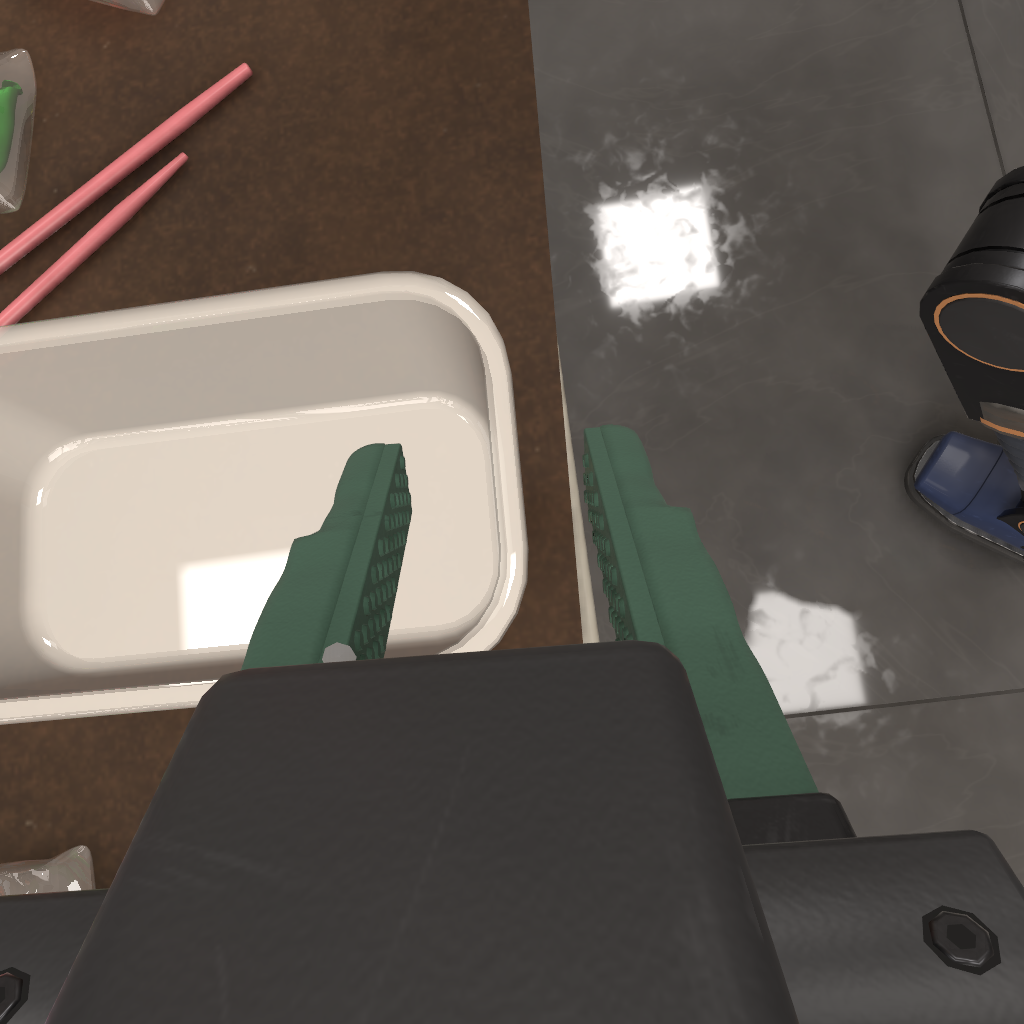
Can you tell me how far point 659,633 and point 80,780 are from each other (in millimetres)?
197

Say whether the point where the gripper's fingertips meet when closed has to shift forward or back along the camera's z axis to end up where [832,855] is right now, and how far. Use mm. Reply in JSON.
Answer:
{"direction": "back", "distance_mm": 108}

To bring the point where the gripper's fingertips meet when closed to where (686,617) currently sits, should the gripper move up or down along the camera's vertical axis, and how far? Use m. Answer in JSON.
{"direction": "down", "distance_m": 0.023}

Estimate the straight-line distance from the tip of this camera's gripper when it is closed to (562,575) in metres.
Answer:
0.059

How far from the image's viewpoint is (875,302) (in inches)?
38.56

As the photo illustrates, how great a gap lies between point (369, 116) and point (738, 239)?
2.841 feet

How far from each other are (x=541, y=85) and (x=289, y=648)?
1152 millimetres

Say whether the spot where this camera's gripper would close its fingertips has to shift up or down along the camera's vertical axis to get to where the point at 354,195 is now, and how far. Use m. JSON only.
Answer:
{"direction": "up", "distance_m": 0.090}

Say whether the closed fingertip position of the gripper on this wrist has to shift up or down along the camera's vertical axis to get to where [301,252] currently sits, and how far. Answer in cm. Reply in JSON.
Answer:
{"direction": "up", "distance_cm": 7.1}

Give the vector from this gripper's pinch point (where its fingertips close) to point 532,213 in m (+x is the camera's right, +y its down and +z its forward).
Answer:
(0.010, -0.081, 0.068)

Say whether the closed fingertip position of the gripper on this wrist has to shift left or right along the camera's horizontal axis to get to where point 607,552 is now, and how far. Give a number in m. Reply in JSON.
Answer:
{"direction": "right", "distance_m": 0.019}

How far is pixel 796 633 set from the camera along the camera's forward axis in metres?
0.926

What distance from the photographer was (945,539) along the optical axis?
0.924m

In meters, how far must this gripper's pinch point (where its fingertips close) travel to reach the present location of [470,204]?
0.111

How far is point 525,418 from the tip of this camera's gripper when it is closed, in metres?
0.061

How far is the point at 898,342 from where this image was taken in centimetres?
96.8

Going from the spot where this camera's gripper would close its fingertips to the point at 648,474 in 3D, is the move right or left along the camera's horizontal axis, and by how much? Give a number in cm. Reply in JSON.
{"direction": "right", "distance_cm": 2.9}

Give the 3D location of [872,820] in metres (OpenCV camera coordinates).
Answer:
(0.405, 0.347, 0.884)

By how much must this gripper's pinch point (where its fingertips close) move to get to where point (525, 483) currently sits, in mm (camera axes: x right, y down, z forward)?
(7, 1, 55)

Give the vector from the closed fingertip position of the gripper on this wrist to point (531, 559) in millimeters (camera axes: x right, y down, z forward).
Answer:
(9, 22, 51)
